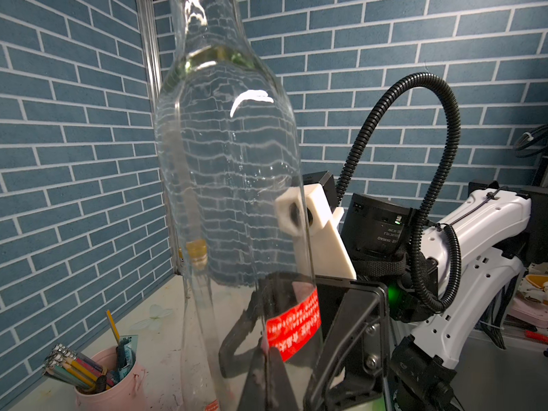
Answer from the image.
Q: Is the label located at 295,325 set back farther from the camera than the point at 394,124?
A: No
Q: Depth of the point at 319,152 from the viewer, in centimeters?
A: 66.4 centimeters
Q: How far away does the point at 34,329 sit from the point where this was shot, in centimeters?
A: 47.7 centimeters
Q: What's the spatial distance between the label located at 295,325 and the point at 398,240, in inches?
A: 6.5 inches
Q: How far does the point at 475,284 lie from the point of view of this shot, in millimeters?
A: 370 millimeters
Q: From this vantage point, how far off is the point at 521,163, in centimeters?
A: 56.2 centimeters
